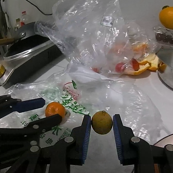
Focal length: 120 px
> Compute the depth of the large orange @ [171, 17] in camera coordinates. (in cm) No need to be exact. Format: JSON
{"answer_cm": 28}
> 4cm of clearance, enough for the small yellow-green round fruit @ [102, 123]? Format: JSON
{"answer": true}
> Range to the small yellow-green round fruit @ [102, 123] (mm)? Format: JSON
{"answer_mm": 114}
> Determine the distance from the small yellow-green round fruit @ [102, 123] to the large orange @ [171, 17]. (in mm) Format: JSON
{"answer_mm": 397}
